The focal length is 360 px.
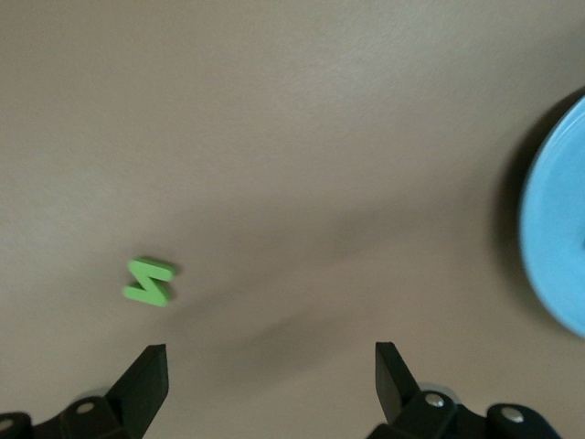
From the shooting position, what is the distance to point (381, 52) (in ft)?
0.756

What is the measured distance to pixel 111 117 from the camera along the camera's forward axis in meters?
0.237

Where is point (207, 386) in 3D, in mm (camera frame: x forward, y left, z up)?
(277, 68, -130)

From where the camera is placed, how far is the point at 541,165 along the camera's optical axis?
240mm

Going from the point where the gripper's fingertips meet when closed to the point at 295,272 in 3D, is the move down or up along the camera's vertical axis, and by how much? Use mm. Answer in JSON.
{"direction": "up", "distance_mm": 22}

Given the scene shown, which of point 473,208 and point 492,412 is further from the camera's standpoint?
point 473,208

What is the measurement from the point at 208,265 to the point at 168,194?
0.058 metres

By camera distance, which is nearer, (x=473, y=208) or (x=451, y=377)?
(x=473, y=208)

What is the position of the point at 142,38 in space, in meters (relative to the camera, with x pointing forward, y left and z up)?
(0.227, 0.099, 0.118)

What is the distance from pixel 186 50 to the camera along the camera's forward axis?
0.229 meters

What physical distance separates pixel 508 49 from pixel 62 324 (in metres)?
0.372

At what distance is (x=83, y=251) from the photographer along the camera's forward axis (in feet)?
0.835

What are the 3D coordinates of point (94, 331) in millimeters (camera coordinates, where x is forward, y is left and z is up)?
(267, 152, -84)

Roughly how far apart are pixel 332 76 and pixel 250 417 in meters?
0.265

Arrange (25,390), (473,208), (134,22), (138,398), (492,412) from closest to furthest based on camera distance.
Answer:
(492,412) → (138,398) → (134,22) → (473,208) → (25,390)

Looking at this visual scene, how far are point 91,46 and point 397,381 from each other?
0.261 meters

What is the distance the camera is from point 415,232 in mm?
254

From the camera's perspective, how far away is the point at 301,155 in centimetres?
24.3

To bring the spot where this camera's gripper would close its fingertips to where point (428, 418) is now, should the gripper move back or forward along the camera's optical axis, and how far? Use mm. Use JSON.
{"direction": "back", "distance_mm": 68}

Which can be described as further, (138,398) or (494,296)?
(494,296)

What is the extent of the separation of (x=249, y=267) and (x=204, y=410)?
0.126 metres

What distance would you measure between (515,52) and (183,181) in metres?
0.239

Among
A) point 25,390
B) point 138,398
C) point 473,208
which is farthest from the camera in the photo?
point 25,390

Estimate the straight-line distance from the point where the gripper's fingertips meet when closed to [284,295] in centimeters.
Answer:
9.9

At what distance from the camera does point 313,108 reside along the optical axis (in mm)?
237

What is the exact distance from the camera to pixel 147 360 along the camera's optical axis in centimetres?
13.2

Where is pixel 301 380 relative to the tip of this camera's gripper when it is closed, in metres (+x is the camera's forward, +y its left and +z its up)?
(0.112, -0.016, -0.065)
